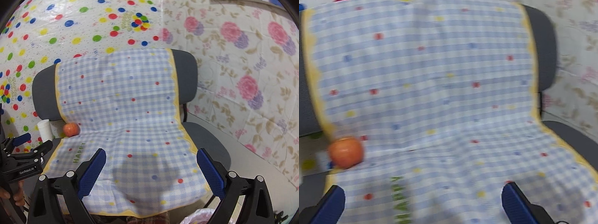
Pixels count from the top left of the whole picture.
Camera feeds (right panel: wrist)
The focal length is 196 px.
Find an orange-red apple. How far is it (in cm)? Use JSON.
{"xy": [346, 152], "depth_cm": 38.8}
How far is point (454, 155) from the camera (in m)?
0.42
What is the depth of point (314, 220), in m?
0.07
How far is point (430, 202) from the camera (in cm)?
30.7
